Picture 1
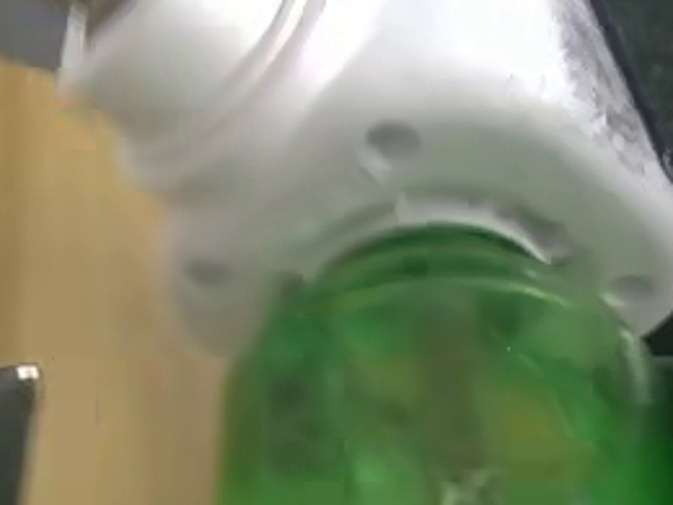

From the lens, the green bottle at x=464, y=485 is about 8.1 centimeters away.
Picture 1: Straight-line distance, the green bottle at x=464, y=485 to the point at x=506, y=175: 3.2 centimeters.
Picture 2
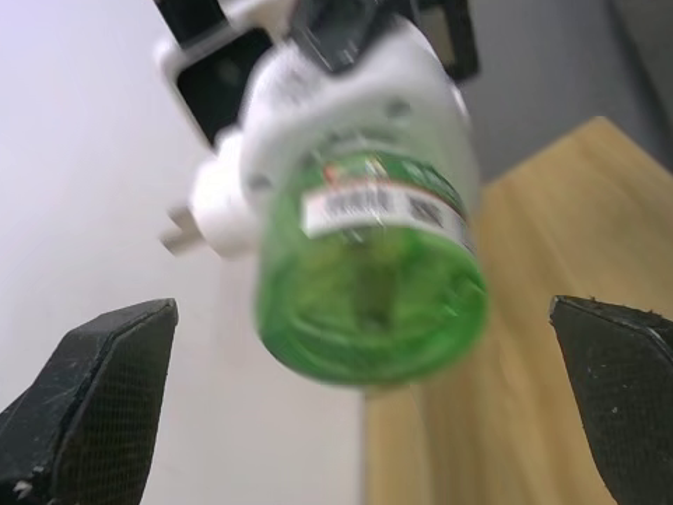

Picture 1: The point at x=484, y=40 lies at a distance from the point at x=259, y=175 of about 2.4 centimeters.
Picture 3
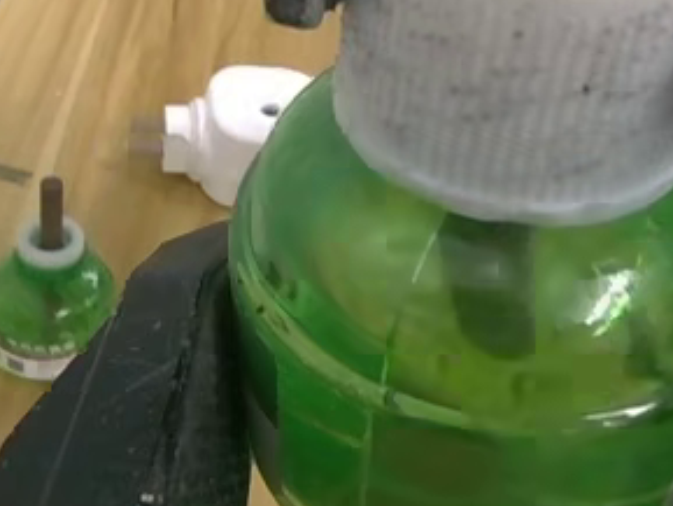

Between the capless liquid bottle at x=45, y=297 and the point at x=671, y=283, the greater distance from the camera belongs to the capless liquid bottle at x=45, y=297.
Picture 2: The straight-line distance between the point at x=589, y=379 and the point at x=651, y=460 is 1.8 centimeters.
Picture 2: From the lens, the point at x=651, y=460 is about 7.4 centimeters away.
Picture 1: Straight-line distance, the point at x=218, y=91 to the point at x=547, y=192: 3.3 centimeters.
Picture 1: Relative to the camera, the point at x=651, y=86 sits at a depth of 10.7 centimeters.
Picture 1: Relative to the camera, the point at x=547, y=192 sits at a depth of 10.1 centimeters.
